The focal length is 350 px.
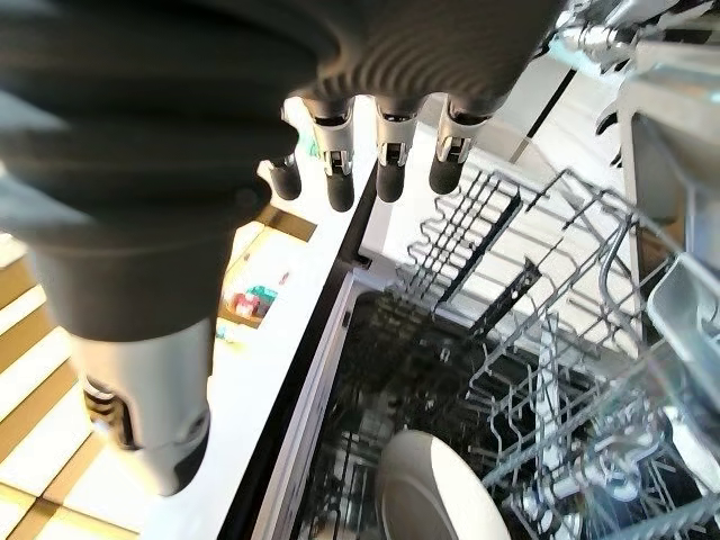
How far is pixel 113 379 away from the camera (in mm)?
64

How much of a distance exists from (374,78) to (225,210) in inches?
1.79

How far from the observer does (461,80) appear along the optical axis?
0.083 metres

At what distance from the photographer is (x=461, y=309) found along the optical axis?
1.828 feet

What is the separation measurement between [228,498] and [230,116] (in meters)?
0.215

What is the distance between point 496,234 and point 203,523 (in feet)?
1.175

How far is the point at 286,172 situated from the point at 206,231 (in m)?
0.113

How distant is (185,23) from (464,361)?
2.028ft

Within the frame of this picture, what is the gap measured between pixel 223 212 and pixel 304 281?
32.6 cm

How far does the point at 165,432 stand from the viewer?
2.86 inches

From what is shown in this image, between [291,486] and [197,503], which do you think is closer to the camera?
[197,503]

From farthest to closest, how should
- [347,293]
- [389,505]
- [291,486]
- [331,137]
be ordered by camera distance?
[347,293], [389,505], [291,486], [331,137]

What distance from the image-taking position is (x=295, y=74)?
0.196ft

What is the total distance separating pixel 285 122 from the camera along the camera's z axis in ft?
0.219

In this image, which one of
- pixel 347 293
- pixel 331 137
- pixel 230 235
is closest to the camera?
pixel 230 235

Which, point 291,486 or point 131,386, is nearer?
point 131,386

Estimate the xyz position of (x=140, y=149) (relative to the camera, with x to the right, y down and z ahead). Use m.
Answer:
(-0.028, -0.019, 0.048)

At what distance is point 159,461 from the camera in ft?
0.248

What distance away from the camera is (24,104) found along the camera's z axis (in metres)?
0.044

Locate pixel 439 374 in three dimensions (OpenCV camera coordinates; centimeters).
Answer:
(16.7, 15.3, 62.0)

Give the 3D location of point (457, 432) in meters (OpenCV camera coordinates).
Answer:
(0.169, 0.217, 0.528)

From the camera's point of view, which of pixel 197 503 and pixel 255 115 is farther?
pixel 197 503

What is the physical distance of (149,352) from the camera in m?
0.063
